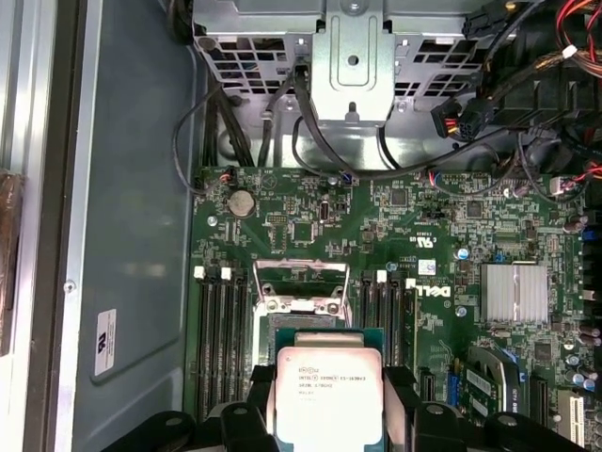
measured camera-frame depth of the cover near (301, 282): 28.9 cm.
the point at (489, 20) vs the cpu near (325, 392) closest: The cpu near (325, 392).
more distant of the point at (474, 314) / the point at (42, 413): The point at (474, 314).
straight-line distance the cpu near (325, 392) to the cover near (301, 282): 14.6 cm.
